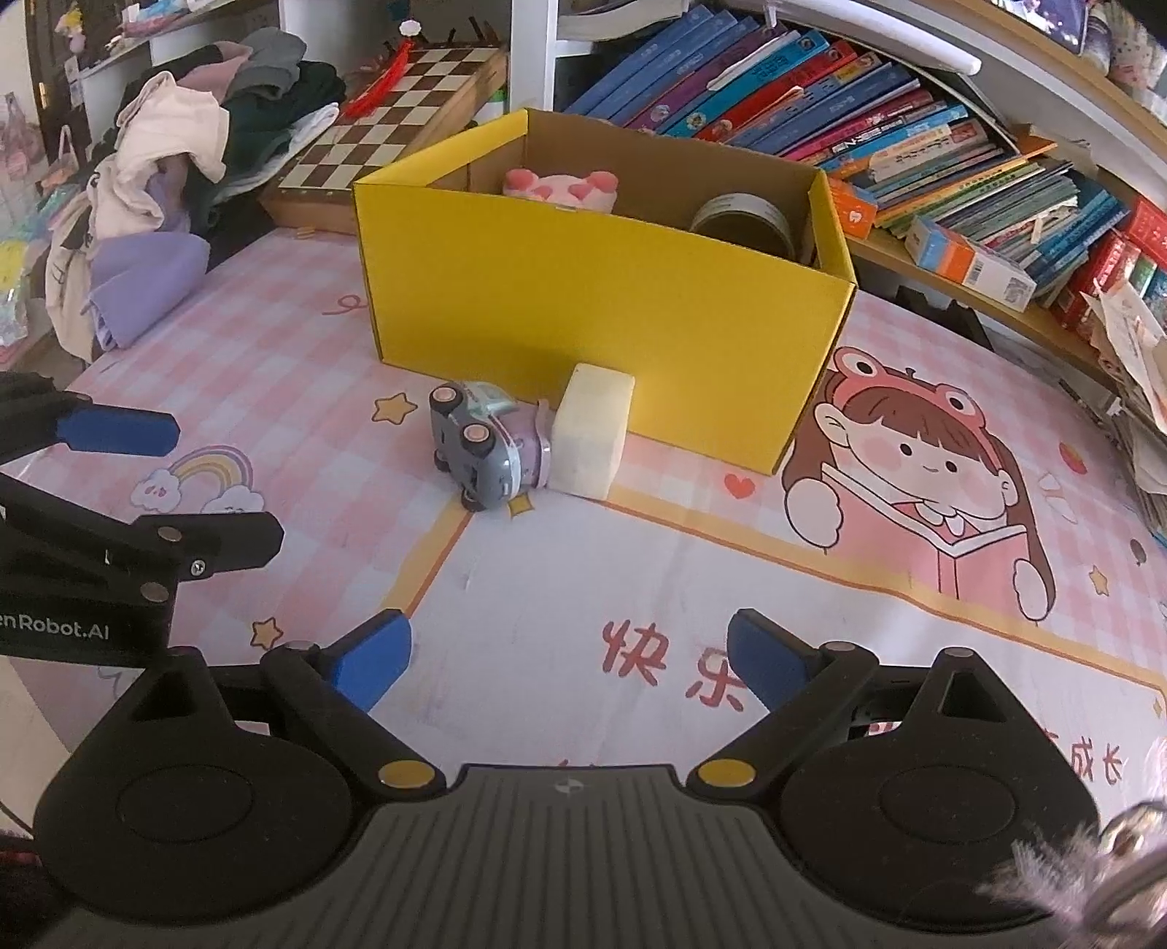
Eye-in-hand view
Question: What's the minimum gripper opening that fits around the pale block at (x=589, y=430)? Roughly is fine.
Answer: 0.03 metres

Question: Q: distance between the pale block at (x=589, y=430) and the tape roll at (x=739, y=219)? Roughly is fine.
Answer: 0.22 metres

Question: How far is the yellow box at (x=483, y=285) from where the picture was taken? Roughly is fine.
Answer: 0.25 metres

